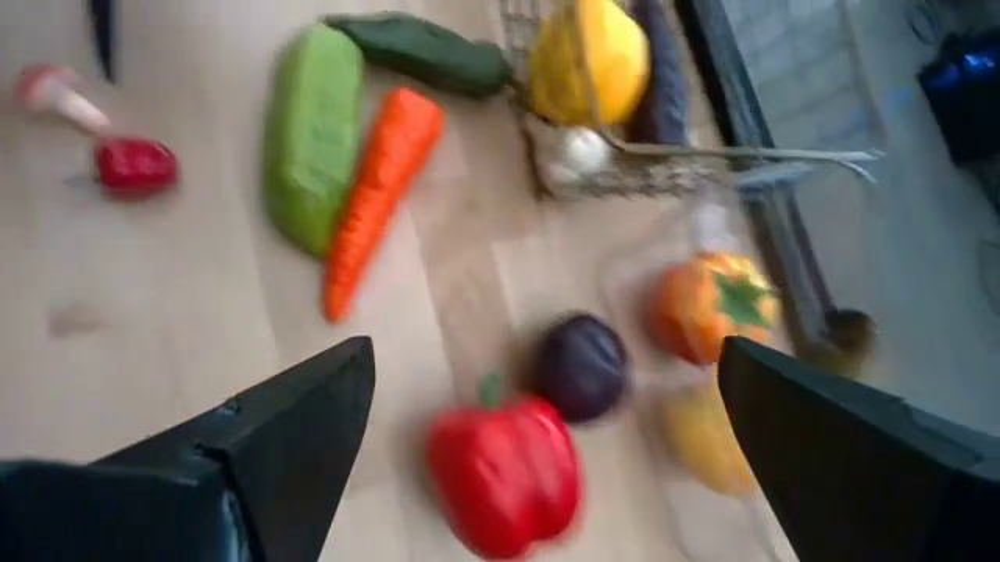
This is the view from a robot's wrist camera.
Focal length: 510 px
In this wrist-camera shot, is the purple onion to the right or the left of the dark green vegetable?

Right.

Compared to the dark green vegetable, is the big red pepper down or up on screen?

Down.

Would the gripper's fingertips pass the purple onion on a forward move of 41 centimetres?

Yes.

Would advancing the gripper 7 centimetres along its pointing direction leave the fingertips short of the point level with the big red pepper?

Yes.

